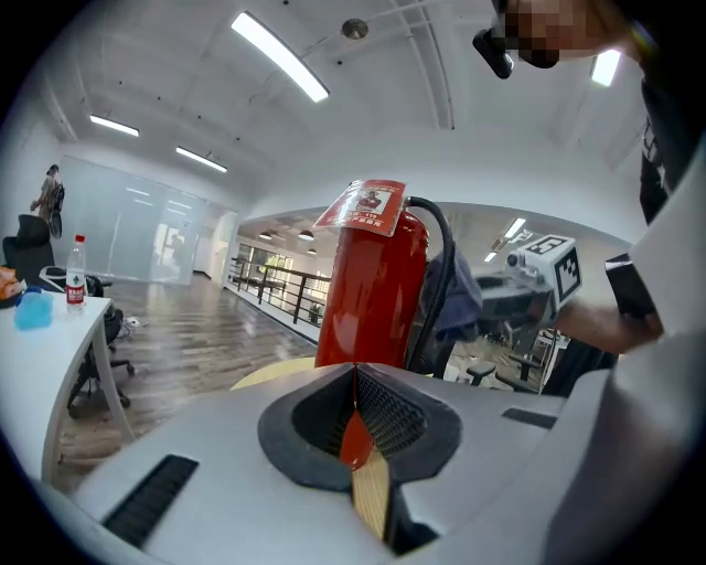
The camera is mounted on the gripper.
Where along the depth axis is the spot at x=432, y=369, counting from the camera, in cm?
62.7
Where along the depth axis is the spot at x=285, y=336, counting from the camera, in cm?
240.9
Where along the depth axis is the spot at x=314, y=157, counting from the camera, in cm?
302.3
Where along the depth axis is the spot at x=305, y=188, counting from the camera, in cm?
304.5
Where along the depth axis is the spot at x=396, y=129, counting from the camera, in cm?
212.6
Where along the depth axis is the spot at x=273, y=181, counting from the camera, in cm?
379.1
